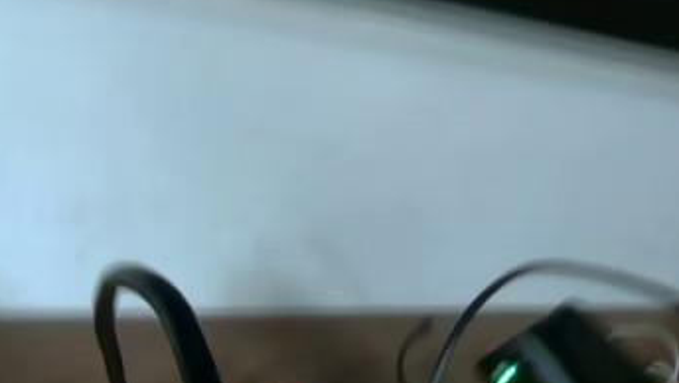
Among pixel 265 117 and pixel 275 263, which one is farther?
pixel 275 263

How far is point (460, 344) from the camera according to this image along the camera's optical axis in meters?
0.853

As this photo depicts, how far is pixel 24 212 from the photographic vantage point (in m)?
0.529

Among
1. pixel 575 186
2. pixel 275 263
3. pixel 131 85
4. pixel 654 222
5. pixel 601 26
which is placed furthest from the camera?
pixel 654 222

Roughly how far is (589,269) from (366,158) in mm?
469

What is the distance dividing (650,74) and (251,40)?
44.7 centimetres

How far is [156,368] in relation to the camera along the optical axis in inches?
24.95

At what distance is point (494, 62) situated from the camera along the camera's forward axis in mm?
625

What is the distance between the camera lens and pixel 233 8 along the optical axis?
1.588 ft

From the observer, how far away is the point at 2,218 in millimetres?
523

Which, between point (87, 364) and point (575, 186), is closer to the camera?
point (87, 364)

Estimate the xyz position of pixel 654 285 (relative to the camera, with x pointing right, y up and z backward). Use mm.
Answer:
(474, -144, -1064)

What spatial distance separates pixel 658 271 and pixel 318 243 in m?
0.598

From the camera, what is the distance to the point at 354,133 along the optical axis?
61.4 centimetres

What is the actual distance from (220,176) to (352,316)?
1.019ft

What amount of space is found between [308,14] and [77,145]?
0.711ft

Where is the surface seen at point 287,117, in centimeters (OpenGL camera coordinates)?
(-4.8, 6.6, -57.2)

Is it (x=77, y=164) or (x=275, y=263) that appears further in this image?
(x=275, y=263)

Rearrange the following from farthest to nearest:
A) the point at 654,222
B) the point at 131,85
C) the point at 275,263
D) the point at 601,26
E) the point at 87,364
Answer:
the point at 654,222 → the point at 601,26 → the point at 275,263 → the point at 87,364 → the point at 131,85

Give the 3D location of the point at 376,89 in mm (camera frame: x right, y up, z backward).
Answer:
(30, 91, -590)

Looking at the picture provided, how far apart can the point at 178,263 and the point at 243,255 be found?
7.0 cm

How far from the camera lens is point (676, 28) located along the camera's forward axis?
2.653 ft

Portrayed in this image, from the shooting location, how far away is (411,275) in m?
0.809
